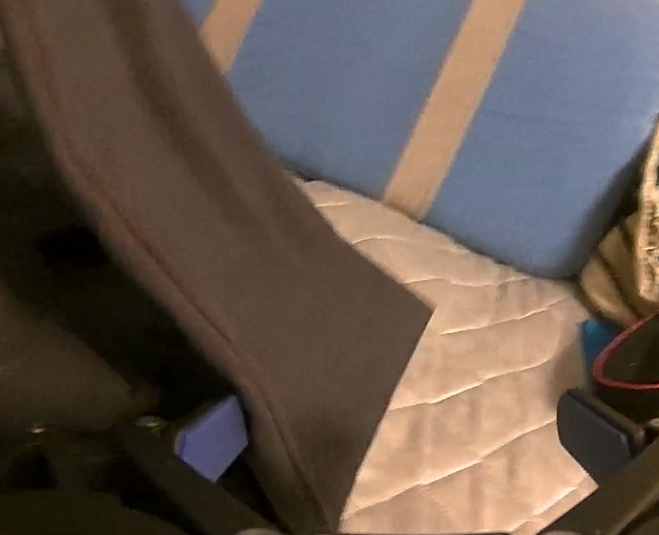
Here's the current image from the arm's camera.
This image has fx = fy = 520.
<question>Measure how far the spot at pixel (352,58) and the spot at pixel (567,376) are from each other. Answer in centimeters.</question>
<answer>31.7 centimeters</answer>
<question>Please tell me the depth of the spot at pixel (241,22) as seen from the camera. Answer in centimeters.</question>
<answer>43.8 centimeters</answer>
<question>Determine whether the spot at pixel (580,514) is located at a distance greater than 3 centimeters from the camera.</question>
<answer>yes</answer>
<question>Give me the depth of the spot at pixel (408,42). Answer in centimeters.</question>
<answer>41.8 centimeters</answer>
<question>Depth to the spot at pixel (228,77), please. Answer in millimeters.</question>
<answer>454 millimeters</answer>
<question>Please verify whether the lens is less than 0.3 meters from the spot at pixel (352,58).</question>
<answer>no</answer>
